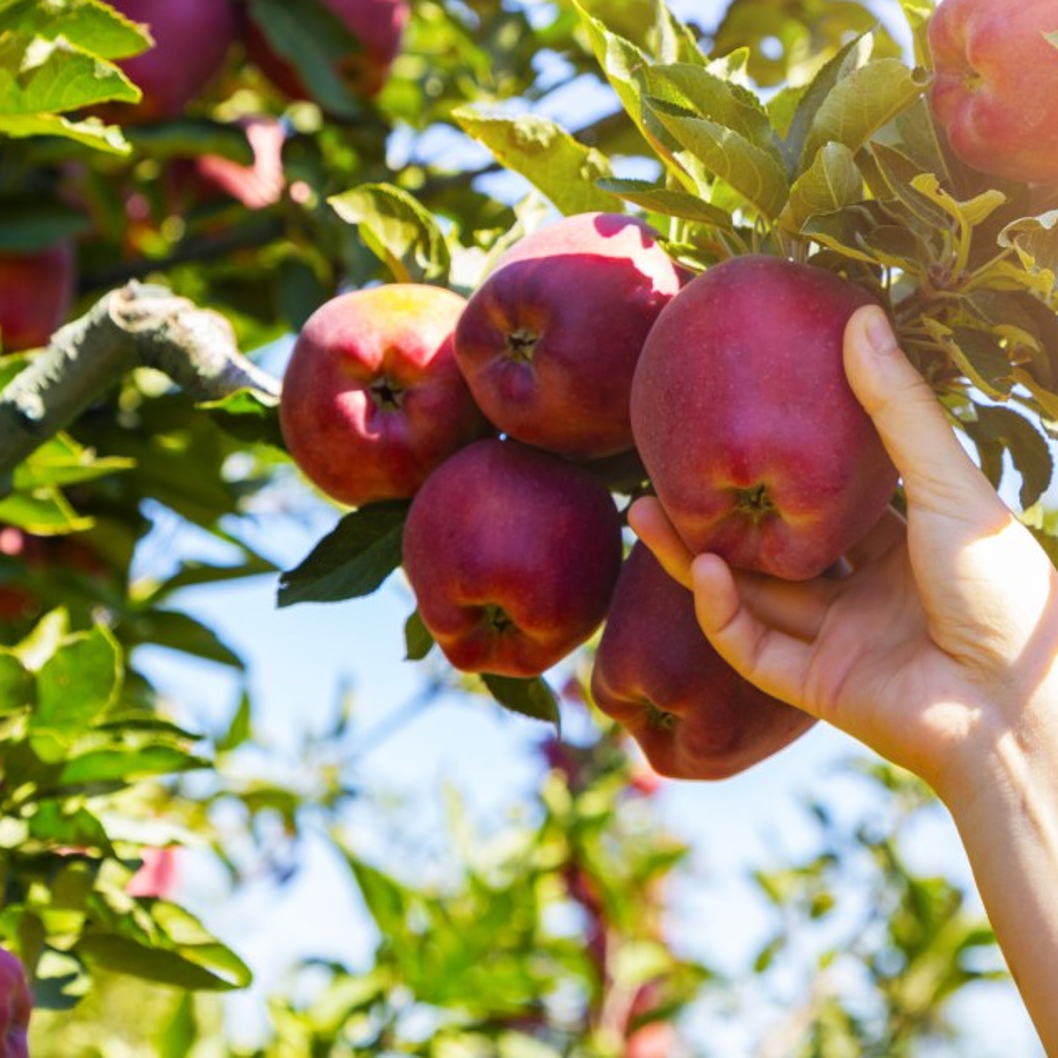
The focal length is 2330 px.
From the lens, the ripe red apple @ 761,419 is about 60.4 centimeters away.
From one end to the other, the ripe red apple @ 761,419 is roughly 8.4 centimeters.
